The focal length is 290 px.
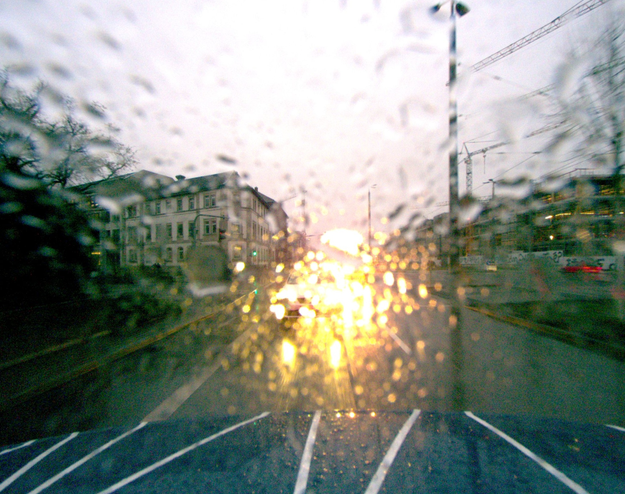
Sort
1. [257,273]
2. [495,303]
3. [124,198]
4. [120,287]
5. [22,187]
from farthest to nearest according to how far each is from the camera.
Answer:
[257,273]
[124,198]
[120,287]
[495,303]
[22,187]

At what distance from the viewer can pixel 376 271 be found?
38.2 m

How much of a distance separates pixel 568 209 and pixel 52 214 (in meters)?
79.4

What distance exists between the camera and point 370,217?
138 feet

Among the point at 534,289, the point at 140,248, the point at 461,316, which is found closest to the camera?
the point at 461,316

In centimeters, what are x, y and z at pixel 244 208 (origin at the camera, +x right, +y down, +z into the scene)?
(-975, -538, 4243)

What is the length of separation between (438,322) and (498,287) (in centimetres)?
892

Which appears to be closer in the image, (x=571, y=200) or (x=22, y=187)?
(x=22, y=187)

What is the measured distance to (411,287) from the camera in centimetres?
1643

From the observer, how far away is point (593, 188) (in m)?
57.3

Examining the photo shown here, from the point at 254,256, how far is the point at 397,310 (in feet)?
107

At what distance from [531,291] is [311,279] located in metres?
9.89

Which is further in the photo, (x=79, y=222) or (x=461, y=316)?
(x=461, y=316)

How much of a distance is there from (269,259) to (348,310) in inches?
1874

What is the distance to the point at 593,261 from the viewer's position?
3528cm

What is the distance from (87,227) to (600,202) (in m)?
73.7

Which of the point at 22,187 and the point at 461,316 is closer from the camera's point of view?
the point at 22,187

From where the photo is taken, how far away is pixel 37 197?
6063mm

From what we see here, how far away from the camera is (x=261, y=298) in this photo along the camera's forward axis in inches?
564

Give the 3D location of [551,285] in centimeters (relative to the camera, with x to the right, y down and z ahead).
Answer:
(1320, 213, 1561)

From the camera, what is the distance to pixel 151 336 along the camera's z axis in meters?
7.11

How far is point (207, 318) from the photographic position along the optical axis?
921 cm

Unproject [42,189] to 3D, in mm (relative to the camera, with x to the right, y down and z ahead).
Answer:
(-5565, -1176, 6235)
